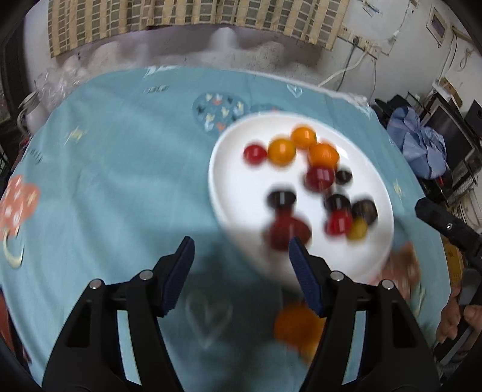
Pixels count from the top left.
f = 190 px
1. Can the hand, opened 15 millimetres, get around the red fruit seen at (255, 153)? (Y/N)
N.
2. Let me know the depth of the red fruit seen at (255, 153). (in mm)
215 millimetres.
